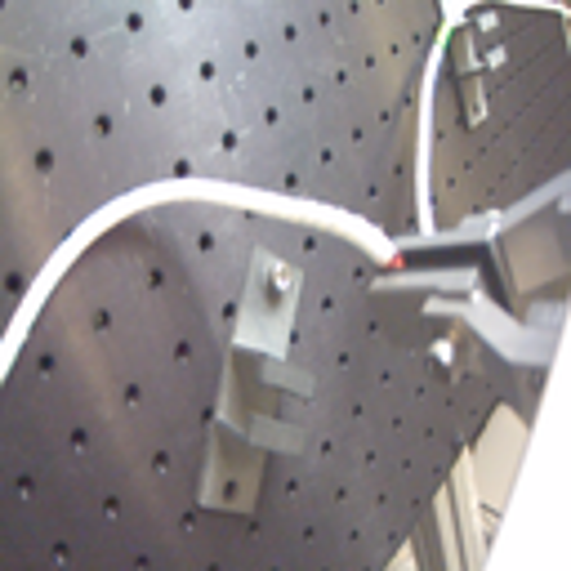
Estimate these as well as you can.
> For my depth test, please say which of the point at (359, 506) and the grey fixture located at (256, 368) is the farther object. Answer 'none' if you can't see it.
point at (359, 506)
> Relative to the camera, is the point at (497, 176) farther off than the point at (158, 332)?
Yep
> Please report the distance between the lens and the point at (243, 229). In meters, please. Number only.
0.203
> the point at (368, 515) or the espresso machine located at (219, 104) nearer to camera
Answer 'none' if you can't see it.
none
